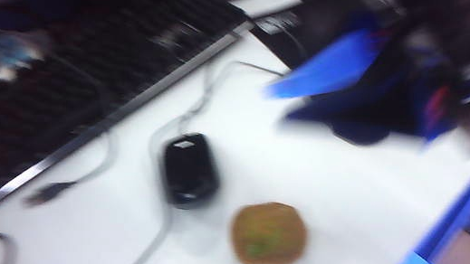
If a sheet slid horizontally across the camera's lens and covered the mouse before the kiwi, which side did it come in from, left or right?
Left.
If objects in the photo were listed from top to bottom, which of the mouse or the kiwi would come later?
The kiwi.
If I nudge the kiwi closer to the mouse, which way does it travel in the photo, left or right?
Left.
